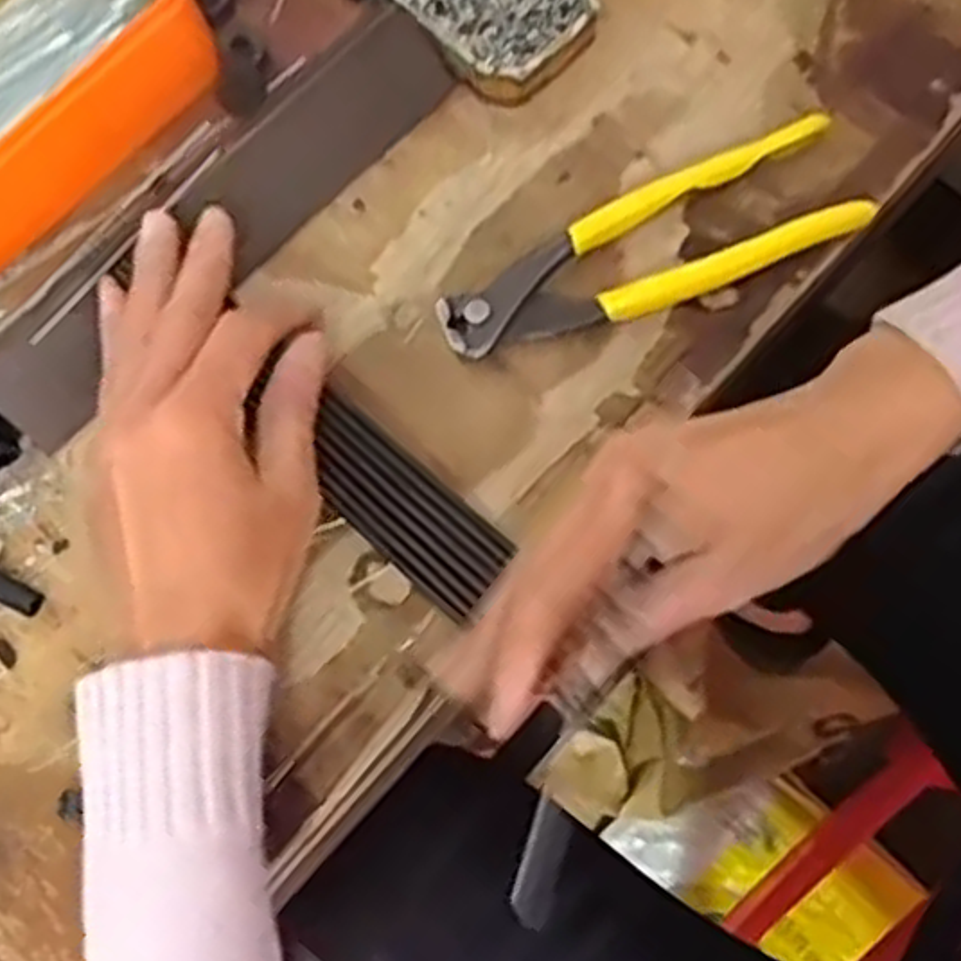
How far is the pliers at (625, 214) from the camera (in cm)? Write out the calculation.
Edges: (442, 300), (822, 137)
Real size across the line of sight ≈ 15.6 cm
Apparent size = √((822 - 442)² + (300 - 137)²) = 413 px
Focal length ≈ 1160 px
Distance from the camera = focal length × real size / apparent size = 1160 × 15.6 / 413 = 43.8 cm
